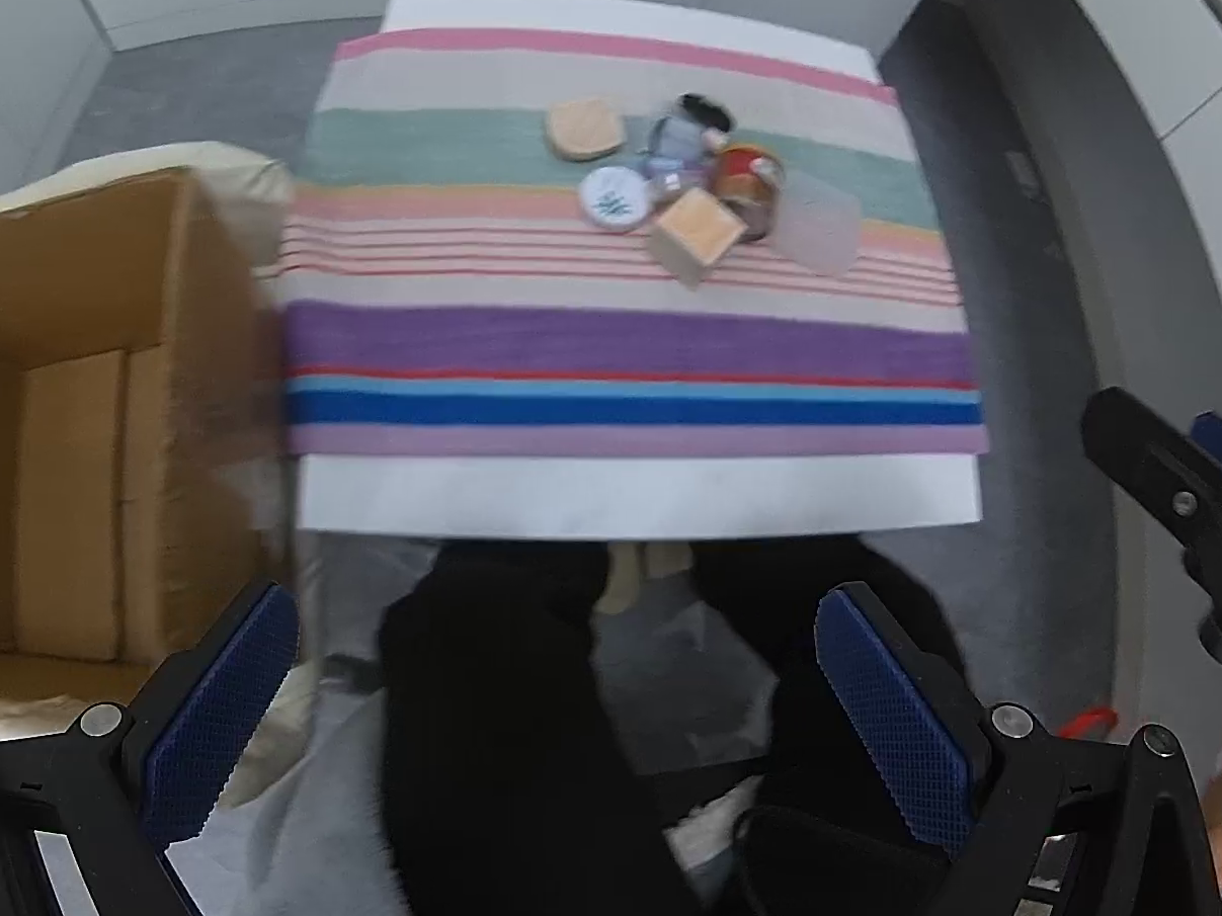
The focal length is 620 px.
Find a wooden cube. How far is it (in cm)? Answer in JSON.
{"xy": [695, 232], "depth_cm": 43.4}
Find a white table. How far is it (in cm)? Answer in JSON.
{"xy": [639, 496], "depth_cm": 42.7}
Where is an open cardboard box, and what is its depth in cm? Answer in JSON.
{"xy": [22, 416], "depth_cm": 42.3}
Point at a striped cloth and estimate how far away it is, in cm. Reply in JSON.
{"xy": [619, 344], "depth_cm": 45.3}
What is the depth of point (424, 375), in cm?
43.3
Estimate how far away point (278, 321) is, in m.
0.423
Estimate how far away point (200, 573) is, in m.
0.254
